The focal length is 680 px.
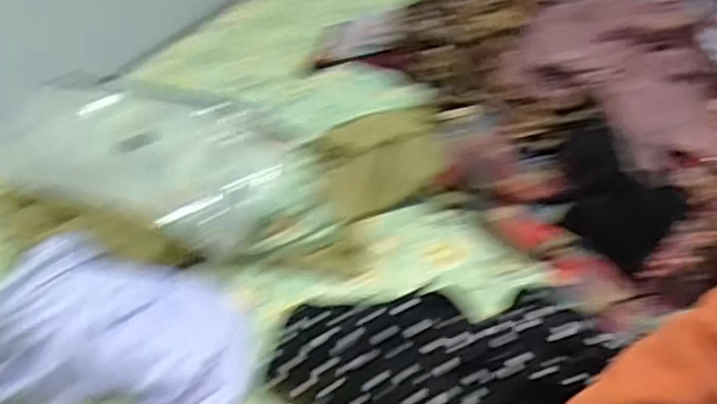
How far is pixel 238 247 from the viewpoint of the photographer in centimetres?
75.1

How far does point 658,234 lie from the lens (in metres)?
0.788

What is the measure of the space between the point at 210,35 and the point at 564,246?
32.03 inches

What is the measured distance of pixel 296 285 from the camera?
0.781 m

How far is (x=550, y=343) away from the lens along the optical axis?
1.967ft

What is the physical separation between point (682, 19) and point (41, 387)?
0.862 metres

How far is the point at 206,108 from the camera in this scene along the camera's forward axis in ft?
2.755

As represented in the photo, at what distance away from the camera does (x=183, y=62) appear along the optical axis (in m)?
1.267

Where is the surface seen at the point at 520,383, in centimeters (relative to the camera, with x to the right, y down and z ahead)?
(13.5, 15.2, 57.7)

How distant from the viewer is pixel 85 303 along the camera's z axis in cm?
62.6

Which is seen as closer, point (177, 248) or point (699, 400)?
point (699, 400)

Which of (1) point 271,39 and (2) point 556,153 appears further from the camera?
(1) point 271,39

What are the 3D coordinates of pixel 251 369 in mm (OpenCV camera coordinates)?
(-101, 157, 632)

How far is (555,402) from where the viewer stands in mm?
567

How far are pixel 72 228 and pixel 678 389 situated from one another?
0.586 metres

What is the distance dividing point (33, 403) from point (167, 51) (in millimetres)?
810

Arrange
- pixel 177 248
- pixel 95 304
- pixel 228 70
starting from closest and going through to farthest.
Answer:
pixel 95 304
pixel 177 248
pixel 228 70

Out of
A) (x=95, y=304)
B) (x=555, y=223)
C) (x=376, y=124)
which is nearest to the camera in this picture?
(x=95, y=304)

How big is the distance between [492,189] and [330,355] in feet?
1.203

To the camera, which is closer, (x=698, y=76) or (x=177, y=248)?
(x=177, y=248)

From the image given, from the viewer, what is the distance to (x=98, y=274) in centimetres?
65.2

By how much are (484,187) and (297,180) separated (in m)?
0.246

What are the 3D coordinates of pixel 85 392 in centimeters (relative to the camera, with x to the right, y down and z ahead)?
(-24.9, 17.3, 60.6)
